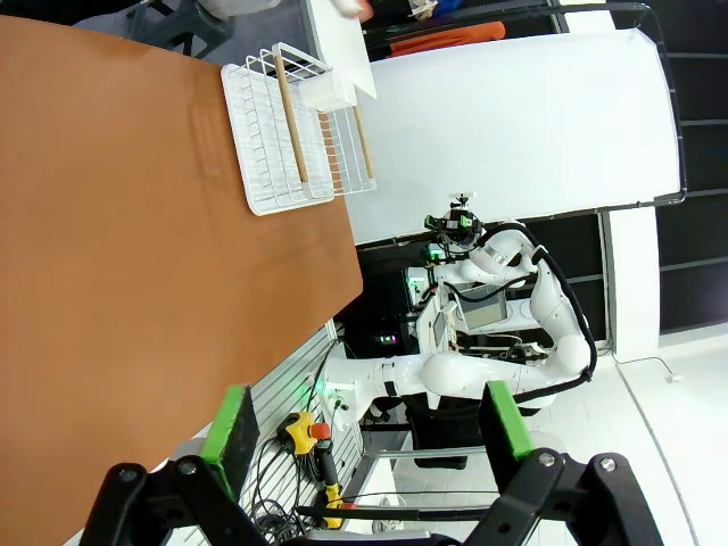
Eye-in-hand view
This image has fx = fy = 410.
Not the pixel distance, the real one: how far is the spot at [406, 218] from the spot at [613, 399], in m? Roughly is fine.
Answer:
2.8m
What's the range from the camera to the spot at [406, 218], in m? Roughly is fine.
Answer:
1.9m
Quick sanity check: the spot at [123, 232] more than 0.3m out from the camera?
Answer:
Yes
How far apart, point to point, are the spot at [455, 489] and the spot at [123, 232], in m? Roughly is fine.
Answer:
2.8m
Depth reading at the spot at [455, 489], in m? Roughly is fine.
Answer:
2.6m
distance from camera to the spot at [338, 43], in m? Roughly is fine.
Answer:
1.2m
Calculate the distance from the spot at [338, 43] to the spot at [638, 79]. [m] Roughly is fine.
Answer:
1.3m
